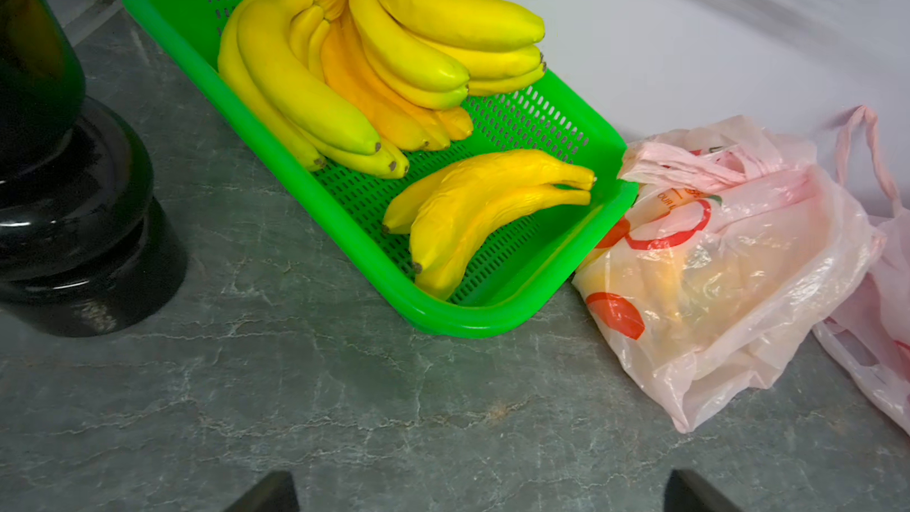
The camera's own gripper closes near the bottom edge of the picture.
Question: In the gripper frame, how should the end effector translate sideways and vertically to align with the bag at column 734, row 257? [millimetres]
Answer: Move the gripper 204 mm right and 30 mm down.

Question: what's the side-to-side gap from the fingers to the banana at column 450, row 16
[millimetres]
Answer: Best guess: 16 mm left.

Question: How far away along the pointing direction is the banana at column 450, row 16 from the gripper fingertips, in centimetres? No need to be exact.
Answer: Looks like 29 cm.

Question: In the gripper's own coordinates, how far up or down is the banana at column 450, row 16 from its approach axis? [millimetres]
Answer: Shift 127 mm up.

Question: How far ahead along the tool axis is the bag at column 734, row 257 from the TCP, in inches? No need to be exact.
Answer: 8 in along the approach axis.

